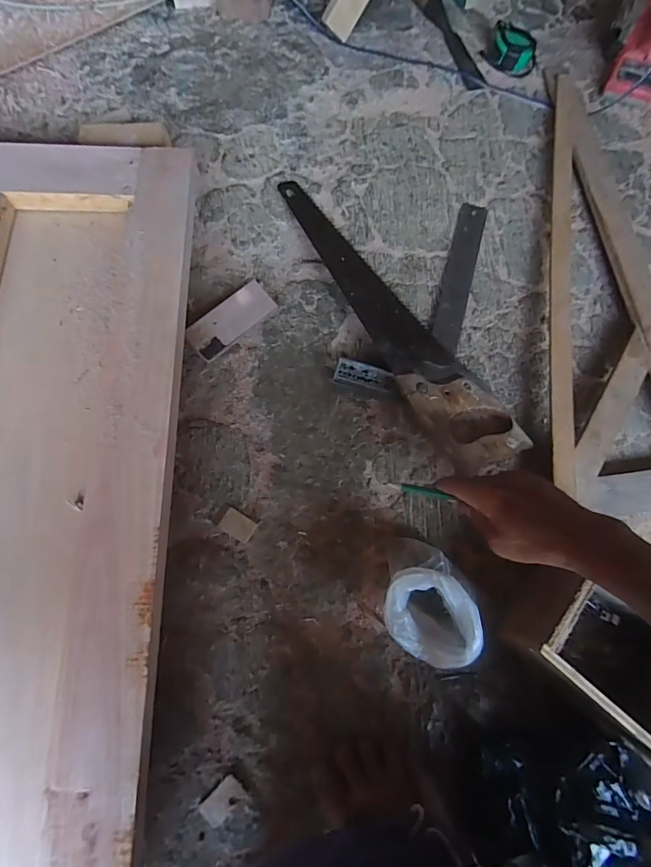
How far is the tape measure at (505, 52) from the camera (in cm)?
72.8
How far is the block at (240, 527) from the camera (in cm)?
53.0
